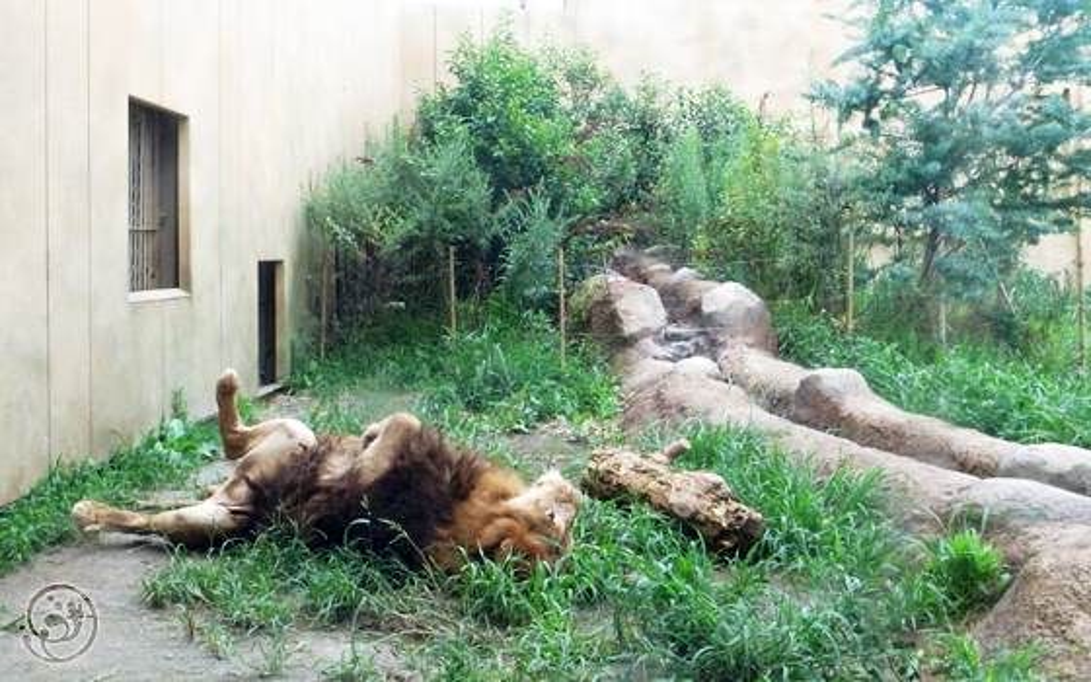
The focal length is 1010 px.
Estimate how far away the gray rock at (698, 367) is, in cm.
713.7
